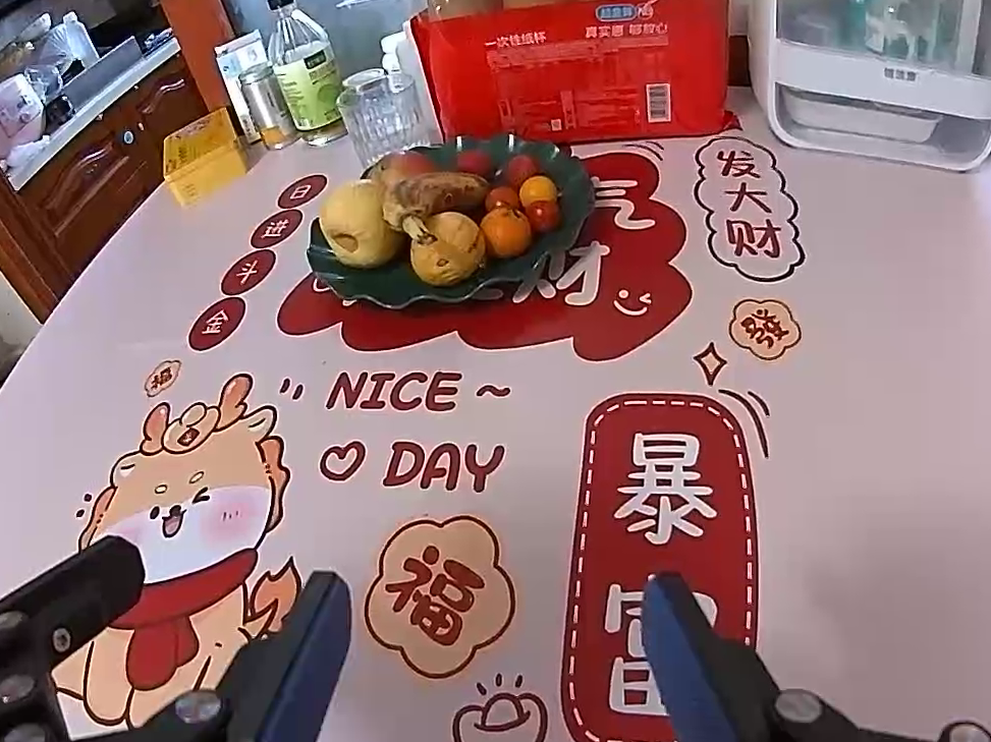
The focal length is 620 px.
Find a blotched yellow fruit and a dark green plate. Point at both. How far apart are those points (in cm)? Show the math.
Blotched yellow fruit: at (450, 248), depth ≈ 41.8 cm
Dark green plate: at (555, 211), depth ≈ 45.5 cm
Difference in the image plane ≈ 8.7 cm
Depth difference = 45.5 − 41.8 = 3.7 cm
Distance = √(difference in the image plane² + depth difference²) = √(8.7² + 3.7²) = 9.5 cm
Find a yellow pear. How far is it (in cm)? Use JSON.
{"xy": [367, 223], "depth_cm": 43.7}
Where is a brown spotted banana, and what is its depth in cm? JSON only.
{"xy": [433, 192], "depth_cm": 43.2}
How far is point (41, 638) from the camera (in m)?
0.09
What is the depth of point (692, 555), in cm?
30.0
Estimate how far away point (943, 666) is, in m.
0.23
